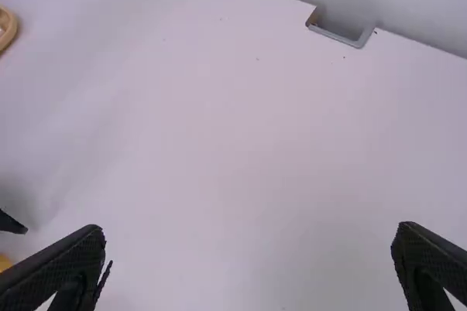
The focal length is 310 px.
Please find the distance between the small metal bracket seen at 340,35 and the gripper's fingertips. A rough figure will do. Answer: approximately 0.27 meters
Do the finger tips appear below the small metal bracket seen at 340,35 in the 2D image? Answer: yes
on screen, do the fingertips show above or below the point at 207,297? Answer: above
